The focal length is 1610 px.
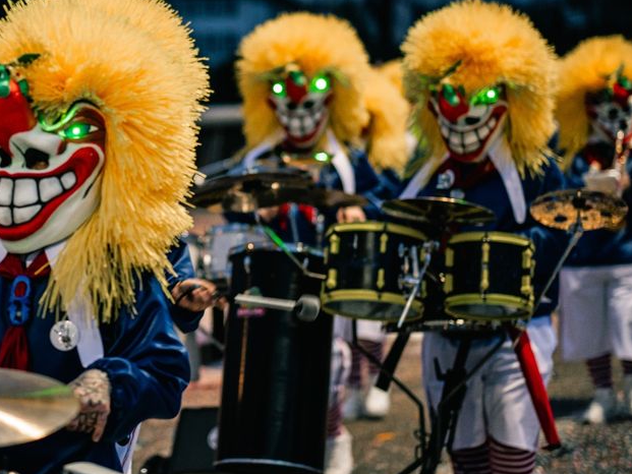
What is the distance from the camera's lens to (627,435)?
954cm

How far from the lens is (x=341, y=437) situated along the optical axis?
8.57m

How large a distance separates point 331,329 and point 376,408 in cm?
321

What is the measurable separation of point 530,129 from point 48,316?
3197 millimetres

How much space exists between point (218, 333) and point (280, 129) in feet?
4.28

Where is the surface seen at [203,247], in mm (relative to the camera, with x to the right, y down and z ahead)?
(-506, 48, 7229)

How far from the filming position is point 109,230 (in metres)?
4.40

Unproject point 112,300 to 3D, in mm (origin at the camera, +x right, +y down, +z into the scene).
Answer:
(-550, 172, 4351)

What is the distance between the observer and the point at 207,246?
23.6ft

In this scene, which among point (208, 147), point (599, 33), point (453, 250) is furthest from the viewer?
point (599, 33)

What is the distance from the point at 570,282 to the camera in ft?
33.0

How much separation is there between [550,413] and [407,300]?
2.97ft

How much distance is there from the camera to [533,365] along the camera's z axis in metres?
6.61

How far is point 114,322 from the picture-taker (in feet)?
14.4

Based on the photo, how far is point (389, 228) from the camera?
600 centimetres

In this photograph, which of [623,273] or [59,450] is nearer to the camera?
[59,450]

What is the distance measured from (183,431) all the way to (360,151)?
7.64 feet

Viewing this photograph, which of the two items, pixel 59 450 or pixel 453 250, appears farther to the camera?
pixel 453 250

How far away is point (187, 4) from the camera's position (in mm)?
72268

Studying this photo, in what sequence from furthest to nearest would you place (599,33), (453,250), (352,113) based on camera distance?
(599,33)
(352,113)
(453,250)

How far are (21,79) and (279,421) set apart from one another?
2.76 m

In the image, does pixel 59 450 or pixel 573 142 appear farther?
pixel 573 142

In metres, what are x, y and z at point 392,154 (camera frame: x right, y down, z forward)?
(0.52, -0.57, 11.05)
